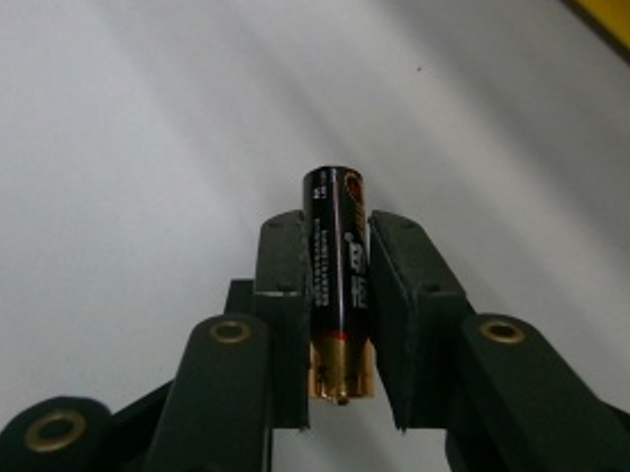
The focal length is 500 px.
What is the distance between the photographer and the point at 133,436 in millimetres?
63

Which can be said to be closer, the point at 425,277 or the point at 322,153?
the point at 425,277

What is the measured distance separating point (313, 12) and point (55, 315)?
0.385 feet

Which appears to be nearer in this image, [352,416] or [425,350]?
[425,350]

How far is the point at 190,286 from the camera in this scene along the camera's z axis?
11.9 centimetres

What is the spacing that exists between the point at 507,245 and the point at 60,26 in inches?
5.66

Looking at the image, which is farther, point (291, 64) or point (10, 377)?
point (291, 64)

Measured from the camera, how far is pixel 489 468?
0.065 metres

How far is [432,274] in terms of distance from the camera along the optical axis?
8.0cm

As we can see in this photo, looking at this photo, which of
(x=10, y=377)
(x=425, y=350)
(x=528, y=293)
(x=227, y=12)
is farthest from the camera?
(x=227, y=12)

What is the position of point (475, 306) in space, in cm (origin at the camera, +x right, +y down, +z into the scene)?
(4.0, 1.8, 12.6)

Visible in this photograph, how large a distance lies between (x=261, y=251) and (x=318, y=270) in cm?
1.2

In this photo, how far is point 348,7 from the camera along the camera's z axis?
6.29 inches

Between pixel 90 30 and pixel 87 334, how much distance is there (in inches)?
3.62

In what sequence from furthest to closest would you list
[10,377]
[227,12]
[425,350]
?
[227,12]
[10,377]
[425,350]

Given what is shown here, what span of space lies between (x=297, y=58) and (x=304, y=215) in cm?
6.8

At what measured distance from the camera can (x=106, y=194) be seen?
125 mm

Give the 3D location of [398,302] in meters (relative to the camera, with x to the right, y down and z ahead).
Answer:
(0.013, 0.011, 0.080)

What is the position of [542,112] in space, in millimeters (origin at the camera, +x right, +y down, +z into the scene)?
(69, -37, 152)

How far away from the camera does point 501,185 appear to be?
140mm

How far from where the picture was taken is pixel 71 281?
116mm

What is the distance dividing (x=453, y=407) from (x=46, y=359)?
87mm

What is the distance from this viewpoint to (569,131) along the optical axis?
150 mm
